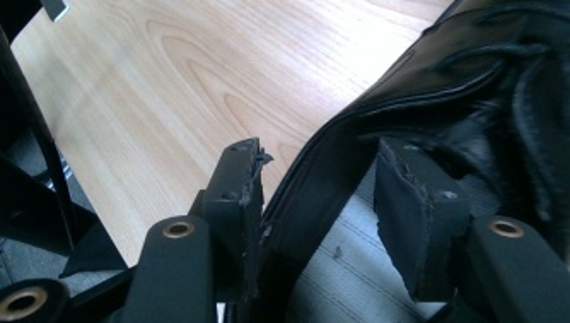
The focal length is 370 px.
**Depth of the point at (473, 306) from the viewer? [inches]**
The depth is 2.5 inches.

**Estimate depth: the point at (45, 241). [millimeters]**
I'd say 434 millimeters.

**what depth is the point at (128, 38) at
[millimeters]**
The depth is 315 millimeters.

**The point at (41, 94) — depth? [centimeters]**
It's about 33.9 centimeters away.

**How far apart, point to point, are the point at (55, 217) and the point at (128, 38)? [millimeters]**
The distance is about 240 millimeters.

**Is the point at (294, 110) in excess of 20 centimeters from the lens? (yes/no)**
Yes

